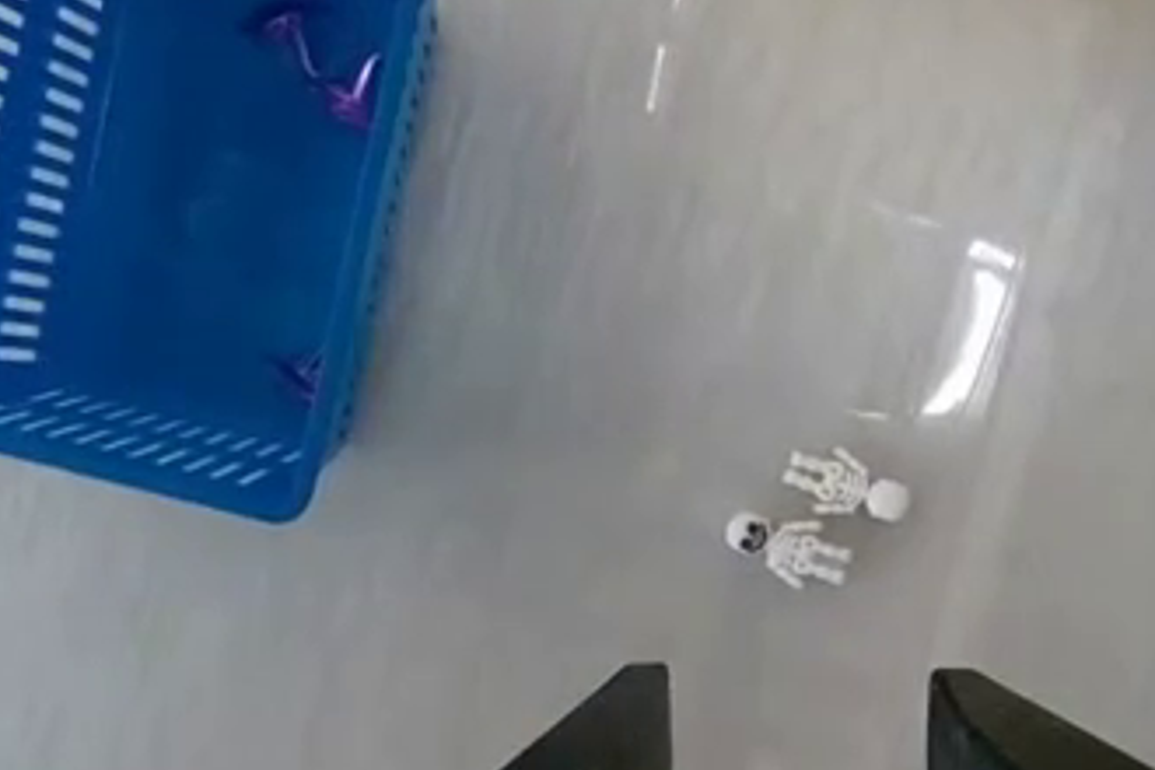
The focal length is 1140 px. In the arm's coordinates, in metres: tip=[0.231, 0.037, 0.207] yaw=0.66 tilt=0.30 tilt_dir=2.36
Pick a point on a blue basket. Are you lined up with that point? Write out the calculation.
Blue basket: at (145, 194)
Going straight down, the gripper lands at: (768, 551)
Gap right in the picture ~ -0.174 m
Gap up in the picture ~ 0.101 m
Picture right, in the arm's axes = (cos(yaw), sin(yaw)) = (cos(0.66), sin(0.66)) = (0.790, 0.613)
Picture up, in the arm's axes = (-sin(yaw), cos(yaw)) = (-0.613, 0.790)
Move = gap right * picture right + gap up * picture up = -0.174 * (0.790, 0.613) + 0.101 * (-0.613, 0.790) = (-0.199, -0.027) m
Target = tip + move = (0.231, 0.037) + (-0.199, -0.027) = (0.032, 0.010) m
Distance to move = sqrt((-0.199)**2 + (-0.027)**2) = 0.201 m
Lined up (within 0.02 m)? 0.201 >= 0.02, so no
